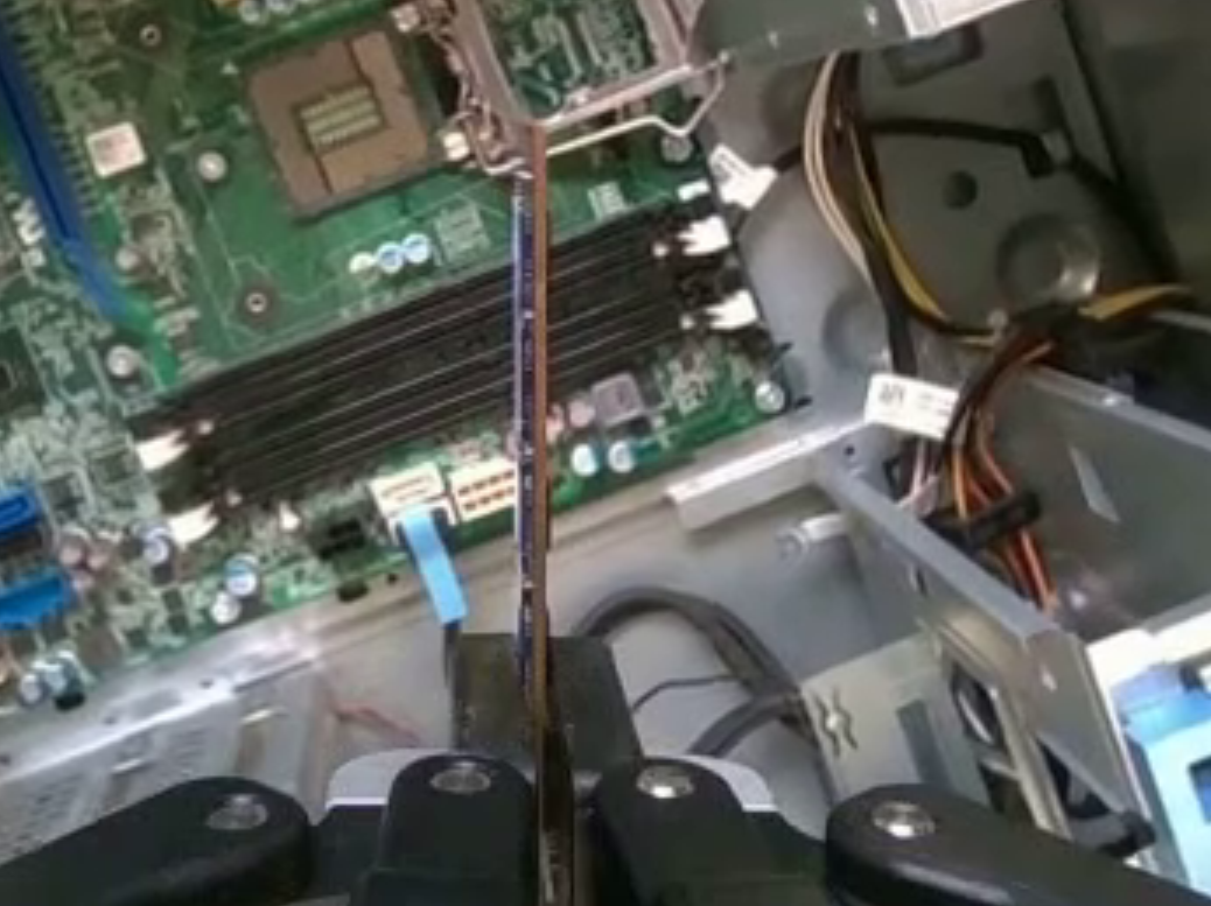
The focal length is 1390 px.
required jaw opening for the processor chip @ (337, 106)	0.040 m
